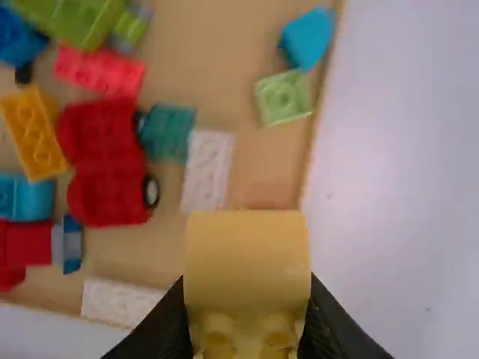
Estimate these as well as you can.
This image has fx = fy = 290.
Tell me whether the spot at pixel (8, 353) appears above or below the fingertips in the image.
In the image, the spot at pixel (8, 353) is below the fingertips.
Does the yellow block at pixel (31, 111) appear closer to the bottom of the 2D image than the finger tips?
No.
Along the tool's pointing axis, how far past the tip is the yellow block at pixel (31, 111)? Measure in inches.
Looks like 5.7in.
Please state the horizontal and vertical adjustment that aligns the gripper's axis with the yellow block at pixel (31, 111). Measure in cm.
It's 15.9cm left and 2.5cm up.
